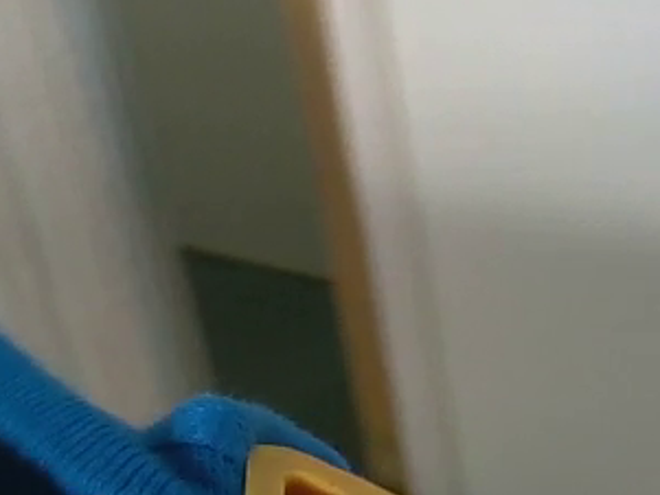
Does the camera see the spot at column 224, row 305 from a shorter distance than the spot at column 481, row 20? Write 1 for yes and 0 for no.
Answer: 0
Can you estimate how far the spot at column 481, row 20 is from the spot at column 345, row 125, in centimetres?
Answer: ~17.9 centimetres
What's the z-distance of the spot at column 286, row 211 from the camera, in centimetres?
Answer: ~316.1 centimetres
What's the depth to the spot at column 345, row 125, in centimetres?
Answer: ~81.3 centimetres
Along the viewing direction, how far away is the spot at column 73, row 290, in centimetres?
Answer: ~90.1 centimetres
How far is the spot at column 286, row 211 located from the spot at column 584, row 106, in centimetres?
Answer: ~252.7 centimetres
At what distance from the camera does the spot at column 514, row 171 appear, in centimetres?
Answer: ~72.5 centimetres
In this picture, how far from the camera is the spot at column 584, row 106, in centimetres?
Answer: ~65.9 centimetres
